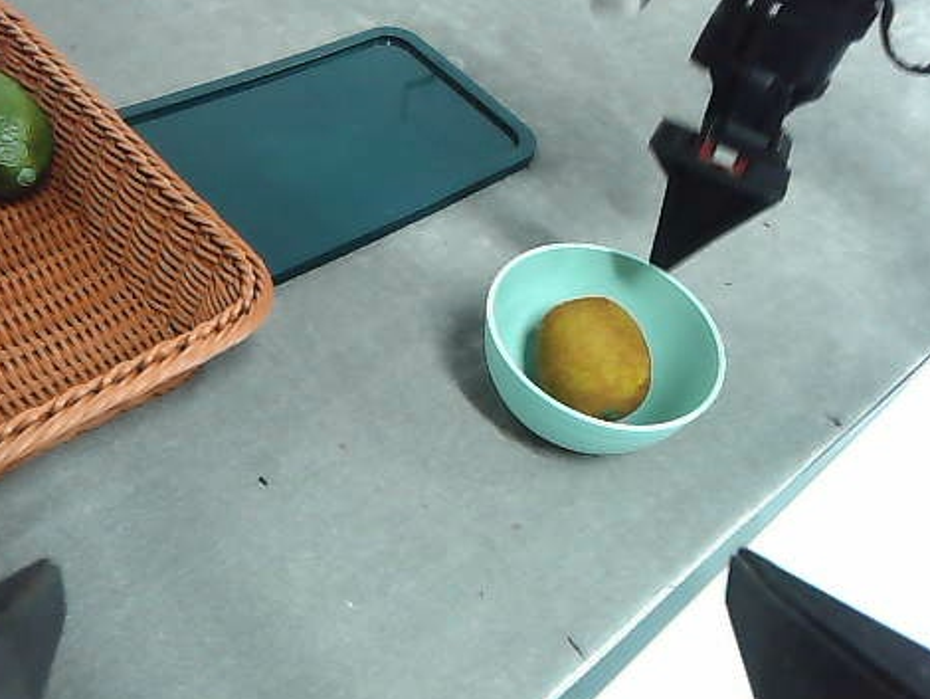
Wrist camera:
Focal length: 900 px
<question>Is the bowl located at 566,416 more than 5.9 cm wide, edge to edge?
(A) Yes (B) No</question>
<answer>(A) Yes</answer>
